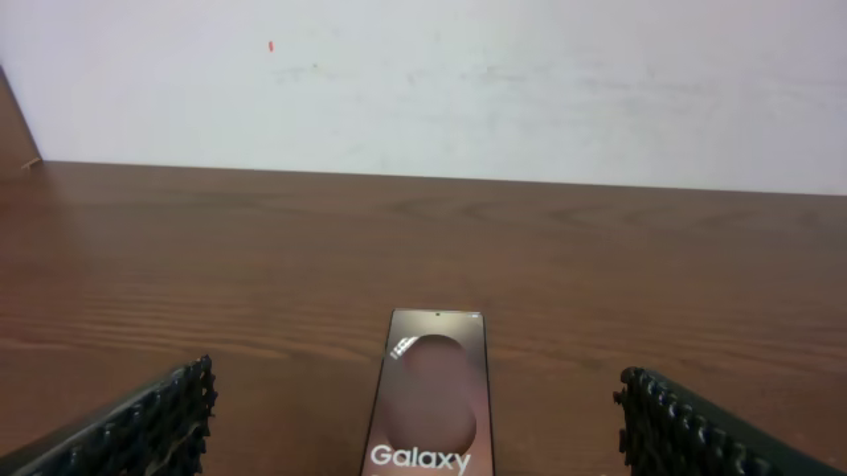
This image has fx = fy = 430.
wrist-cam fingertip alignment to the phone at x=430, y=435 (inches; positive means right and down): 0.1, 6.0
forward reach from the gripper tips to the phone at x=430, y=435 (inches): 4.4
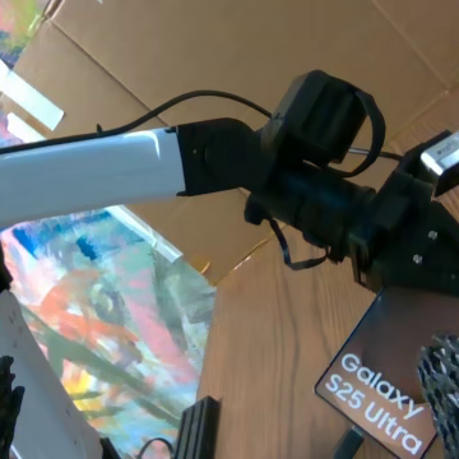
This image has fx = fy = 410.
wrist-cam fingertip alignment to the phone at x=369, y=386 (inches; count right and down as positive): 4.5, 5.8
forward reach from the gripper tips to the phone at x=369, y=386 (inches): 5.6
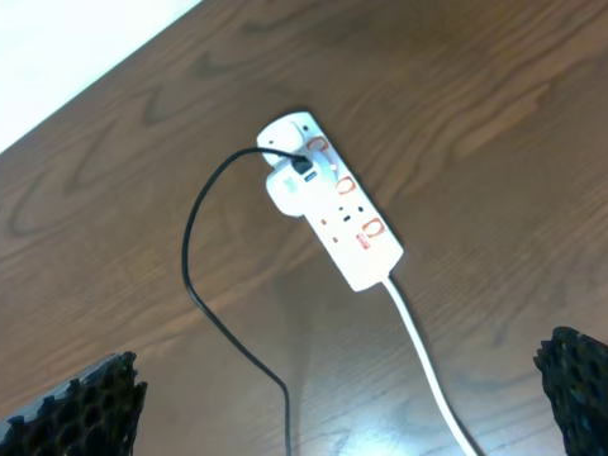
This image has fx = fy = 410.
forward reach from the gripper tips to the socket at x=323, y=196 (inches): 12.6
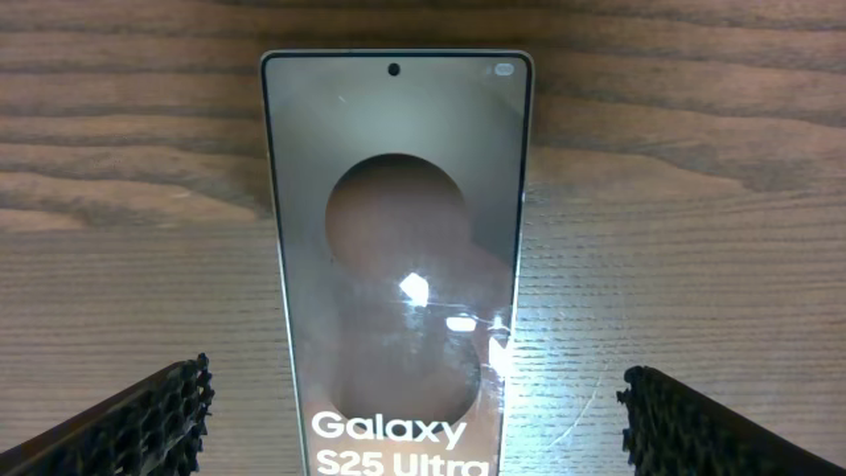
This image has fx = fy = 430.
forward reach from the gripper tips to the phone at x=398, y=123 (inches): 2.1
